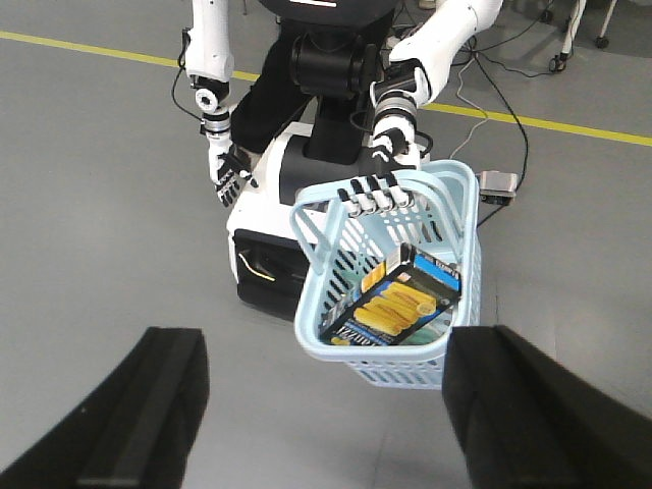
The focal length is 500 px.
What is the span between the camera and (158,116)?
6.720 ft

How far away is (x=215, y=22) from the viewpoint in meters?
1.007

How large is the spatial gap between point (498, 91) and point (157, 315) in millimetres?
1748

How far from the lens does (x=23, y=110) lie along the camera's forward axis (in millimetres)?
2058

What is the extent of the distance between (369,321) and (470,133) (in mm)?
1437

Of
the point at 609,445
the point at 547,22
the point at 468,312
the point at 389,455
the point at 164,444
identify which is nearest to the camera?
the point at 609,445

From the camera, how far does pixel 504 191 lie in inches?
67.81

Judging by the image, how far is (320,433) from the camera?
1.157 m

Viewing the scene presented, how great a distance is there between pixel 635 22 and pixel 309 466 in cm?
293.1

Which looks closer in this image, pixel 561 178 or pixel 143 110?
pixel 561 178

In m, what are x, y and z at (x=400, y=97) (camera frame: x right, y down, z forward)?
(0.108, -0.192, 0.739)

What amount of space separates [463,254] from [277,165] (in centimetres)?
55.7

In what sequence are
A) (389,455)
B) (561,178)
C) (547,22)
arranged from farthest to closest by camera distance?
1. (547,22)
2. (561,178)
3. (389,455)

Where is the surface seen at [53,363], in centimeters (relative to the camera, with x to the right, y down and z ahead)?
(-68.2, 33.7, 126.5)

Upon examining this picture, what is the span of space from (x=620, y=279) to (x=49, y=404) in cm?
158.0

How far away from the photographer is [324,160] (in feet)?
3.909

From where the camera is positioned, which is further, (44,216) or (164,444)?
(44,216)

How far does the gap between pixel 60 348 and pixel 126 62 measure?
60.00 inches

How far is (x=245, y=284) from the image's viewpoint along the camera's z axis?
133.3cm

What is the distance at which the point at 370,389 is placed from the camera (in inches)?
49.28

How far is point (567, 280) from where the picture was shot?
4.955ft

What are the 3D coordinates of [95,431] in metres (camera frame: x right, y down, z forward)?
(-0.041, 0.036, 0.090)

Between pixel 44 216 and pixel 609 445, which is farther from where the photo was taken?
pixel 44 216
